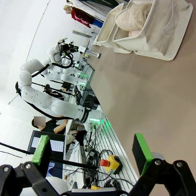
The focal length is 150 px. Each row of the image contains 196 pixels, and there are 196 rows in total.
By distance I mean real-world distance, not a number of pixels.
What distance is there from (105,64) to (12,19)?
4.394 meters

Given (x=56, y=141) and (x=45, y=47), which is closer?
(x=56, y=141)

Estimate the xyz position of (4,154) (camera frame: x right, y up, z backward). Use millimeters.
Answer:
(-1995, -1205, -2556)

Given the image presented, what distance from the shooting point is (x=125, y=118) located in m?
0.553

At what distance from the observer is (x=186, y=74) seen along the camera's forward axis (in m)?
0.329

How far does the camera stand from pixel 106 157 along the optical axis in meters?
0.866

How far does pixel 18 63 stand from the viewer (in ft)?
13.572

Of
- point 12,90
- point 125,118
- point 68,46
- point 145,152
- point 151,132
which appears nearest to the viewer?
point 145,152

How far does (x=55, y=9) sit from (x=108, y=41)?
14.501 ft

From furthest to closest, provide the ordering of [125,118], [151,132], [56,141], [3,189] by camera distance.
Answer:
[56,141] → [125,118] → [151,132] → [3,189]

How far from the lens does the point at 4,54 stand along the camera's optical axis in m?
3.885

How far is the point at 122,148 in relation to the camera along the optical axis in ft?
2.466

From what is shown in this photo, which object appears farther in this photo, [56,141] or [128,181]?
[56,141]

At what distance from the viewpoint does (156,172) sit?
85 millimetres

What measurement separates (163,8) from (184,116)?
0.959 feet

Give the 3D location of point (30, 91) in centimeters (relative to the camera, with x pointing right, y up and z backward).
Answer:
(-47.6, 4.9, -97.9)

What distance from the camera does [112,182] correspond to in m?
0.686

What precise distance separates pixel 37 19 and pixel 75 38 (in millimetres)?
1404

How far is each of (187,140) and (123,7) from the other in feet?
2.021

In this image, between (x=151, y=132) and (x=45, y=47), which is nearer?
(x=151, y=132)

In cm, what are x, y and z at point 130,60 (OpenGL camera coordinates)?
(15.4, 17.6, -66.7)

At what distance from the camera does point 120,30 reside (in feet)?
1.958

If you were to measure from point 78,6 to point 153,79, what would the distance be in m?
1.926
